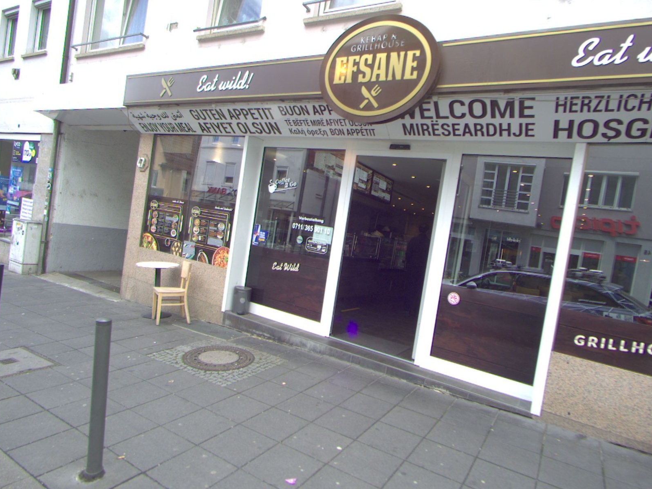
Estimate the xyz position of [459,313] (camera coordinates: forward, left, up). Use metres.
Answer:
(4.31, -1.44, -0.73)

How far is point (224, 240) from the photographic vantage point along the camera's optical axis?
5.84 metres

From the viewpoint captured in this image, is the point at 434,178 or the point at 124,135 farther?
the point at 124,135

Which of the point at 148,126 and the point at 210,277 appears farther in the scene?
the point at 148,126

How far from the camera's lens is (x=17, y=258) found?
28.0 ft

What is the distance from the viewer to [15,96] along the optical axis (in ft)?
32.0

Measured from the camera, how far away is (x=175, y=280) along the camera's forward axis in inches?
250

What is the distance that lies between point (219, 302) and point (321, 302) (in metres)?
1.56

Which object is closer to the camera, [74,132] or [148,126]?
[148,126]

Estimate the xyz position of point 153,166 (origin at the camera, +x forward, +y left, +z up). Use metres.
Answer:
(6.90, 2.91, 1.26)

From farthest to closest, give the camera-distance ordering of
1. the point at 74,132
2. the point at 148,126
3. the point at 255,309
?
the point at 74,132
the point at 148,126
the point at 255,309

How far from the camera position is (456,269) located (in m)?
5.54

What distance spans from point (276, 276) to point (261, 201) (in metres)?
1.14

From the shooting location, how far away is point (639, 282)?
1131 cm

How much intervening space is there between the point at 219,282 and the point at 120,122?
3734mm

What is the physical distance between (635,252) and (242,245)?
454 inches

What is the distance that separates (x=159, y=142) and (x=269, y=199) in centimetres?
223

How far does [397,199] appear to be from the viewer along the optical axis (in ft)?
35.2

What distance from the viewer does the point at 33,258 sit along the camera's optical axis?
858cm

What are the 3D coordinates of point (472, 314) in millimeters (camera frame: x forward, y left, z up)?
(4241, -1568, -724)

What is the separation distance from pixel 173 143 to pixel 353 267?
3.89 metres

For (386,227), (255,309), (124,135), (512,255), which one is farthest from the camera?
(386,227)

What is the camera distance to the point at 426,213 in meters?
13.6
